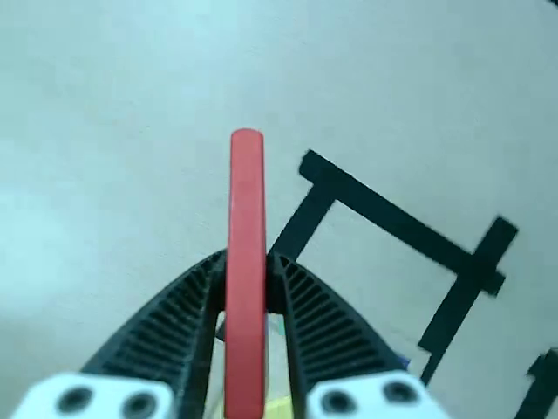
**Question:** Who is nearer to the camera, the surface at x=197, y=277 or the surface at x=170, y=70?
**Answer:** I'd say the surface at x=197, y=277.

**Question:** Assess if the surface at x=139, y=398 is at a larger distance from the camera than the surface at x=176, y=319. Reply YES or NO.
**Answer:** NO

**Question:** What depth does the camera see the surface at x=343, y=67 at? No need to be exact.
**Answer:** Close to 28 centimeters.

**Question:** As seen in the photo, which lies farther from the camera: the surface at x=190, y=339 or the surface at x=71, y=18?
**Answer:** The surface at x=71, y=18 is further.

